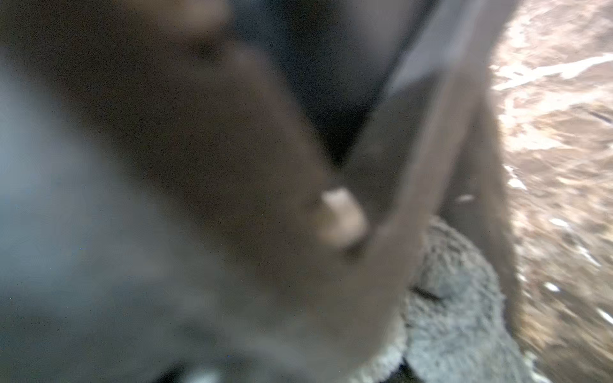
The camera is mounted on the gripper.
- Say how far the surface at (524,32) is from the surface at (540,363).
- 0.265 m
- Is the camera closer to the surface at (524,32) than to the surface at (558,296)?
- nope
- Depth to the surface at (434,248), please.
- 0.069 m
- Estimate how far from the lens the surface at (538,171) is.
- 0.142 m
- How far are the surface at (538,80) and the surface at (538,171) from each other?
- 0.086 m
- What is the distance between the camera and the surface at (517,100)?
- 0.177 m
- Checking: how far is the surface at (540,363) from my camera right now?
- 0.103 m
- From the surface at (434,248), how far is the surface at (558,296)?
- 0.103 m
